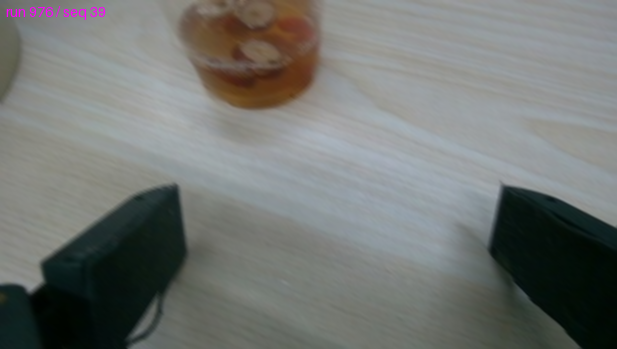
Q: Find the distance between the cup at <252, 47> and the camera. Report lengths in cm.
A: It's about 10.3 cm away.
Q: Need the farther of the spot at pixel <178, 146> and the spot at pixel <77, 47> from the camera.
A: The spot at pixel <77, 47>, it's more distant.
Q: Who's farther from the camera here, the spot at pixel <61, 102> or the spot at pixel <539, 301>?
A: Farther: the spot at pixel <61, 102>
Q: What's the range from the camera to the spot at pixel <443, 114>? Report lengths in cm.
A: 12.0 cm.
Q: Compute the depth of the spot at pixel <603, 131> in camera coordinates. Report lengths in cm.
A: 11.6 cm, roughly.
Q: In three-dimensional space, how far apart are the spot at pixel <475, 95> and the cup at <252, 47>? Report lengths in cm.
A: I'd say 8.7 cm.
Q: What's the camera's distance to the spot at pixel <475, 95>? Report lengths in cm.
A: Approximately 12.4 cm.
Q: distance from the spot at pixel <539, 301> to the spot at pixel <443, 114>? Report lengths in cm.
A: 7.2 cm or so.
